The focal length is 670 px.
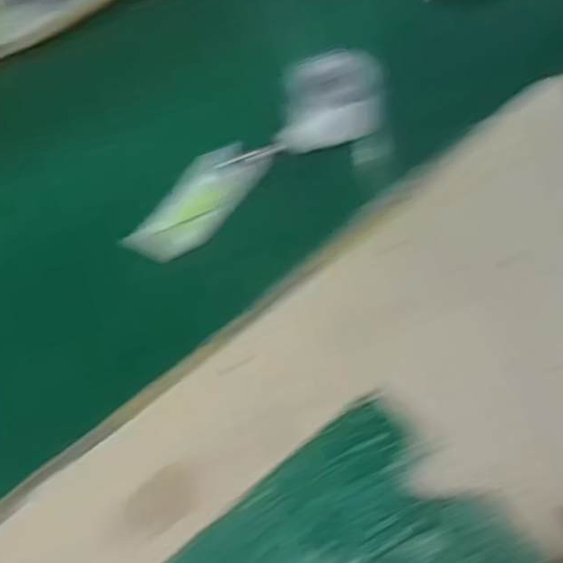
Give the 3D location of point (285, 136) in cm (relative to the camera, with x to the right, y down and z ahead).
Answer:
(0.4, -11.8, 54.8)

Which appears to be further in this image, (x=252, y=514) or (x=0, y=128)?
(x=0, y=128)

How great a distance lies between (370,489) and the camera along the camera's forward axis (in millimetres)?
375

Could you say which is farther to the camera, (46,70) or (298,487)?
(46,70)

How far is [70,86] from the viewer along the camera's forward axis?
838mm

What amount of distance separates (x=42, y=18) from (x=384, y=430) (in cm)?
56.6

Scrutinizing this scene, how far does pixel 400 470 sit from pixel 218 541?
10.9 cm

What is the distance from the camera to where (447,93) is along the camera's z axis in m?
1.14

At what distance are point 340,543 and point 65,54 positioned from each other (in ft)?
2.21

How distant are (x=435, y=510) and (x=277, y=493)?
9.0 centimetres

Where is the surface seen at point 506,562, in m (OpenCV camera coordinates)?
(0.120, 0.150, 0.343)

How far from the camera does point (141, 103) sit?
888 millimetres

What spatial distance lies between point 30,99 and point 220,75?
24.0cm

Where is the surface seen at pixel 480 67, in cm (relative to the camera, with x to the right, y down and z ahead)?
(33.5, -35.9, 109.7)

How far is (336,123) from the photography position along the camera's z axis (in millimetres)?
551

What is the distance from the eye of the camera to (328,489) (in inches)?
14.86

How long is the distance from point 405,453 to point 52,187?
0.65m

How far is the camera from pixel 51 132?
0.85m

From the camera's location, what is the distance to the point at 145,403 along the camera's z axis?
43.1 cm

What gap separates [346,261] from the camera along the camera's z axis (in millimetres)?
488

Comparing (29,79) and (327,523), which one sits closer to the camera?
(327,523)
